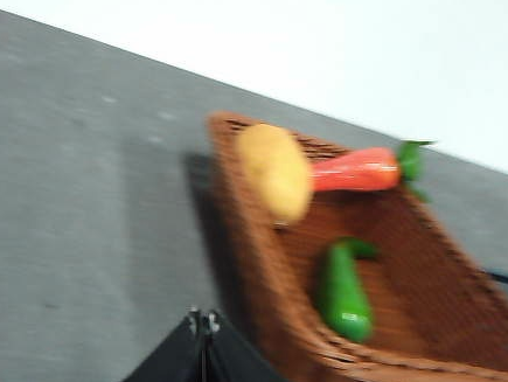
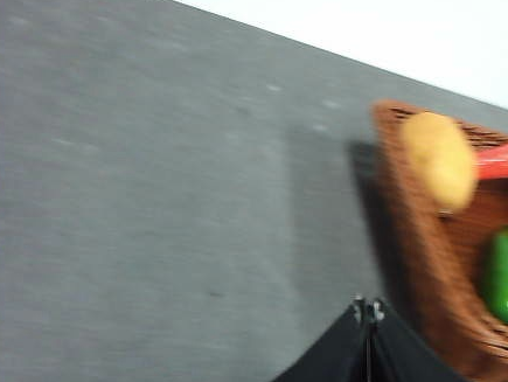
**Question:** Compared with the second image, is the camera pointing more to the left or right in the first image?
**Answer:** right

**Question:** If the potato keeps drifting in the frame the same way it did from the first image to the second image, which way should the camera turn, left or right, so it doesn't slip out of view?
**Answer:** right

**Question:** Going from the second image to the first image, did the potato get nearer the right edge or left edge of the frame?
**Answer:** left edge

